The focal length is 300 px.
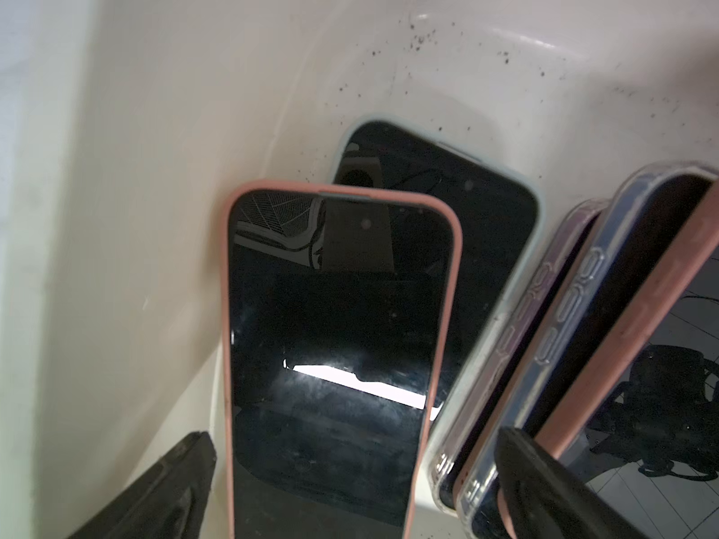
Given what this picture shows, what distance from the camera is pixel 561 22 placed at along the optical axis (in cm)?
10.5

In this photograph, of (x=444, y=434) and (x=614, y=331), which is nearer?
(x=614, y=331)

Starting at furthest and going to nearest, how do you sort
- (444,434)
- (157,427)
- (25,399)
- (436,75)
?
(444,434)
(436,75)
(157,427)
(25,399)

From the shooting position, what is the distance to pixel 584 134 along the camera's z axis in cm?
12.2

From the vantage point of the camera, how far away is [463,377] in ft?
0.459

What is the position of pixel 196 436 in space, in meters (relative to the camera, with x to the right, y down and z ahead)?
(-0.048, 0.046, 0.086)

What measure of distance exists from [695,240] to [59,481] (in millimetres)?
172

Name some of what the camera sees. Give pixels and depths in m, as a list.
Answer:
- pale-cased phone (482,224): 0.110 m
- pink-cased phone (338,354): 0.112 m

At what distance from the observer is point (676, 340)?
4.25 inches

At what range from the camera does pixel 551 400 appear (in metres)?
0.114

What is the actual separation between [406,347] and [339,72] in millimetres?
97

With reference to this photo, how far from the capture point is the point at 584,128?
0.397ft

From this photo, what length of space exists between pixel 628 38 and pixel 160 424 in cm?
19.7

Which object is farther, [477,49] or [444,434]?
[444,434]

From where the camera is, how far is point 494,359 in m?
0.134

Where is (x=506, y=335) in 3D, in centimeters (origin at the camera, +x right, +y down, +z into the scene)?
(6.2, 2.6, 13.2)

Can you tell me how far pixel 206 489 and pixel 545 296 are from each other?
135mm

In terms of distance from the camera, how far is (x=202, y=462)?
0.088 meters
